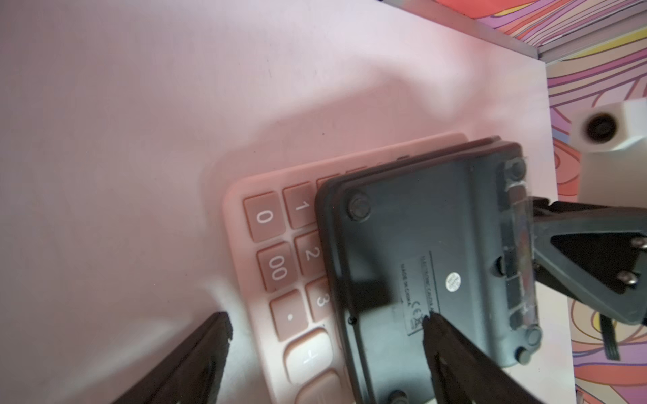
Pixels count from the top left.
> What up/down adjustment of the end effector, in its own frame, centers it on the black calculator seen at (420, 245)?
up by 23 mm
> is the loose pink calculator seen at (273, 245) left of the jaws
yes
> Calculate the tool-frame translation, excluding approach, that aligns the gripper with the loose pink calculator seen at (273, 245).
left by 22 mm and up by 26 mm
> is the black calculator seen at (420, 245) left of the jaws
no
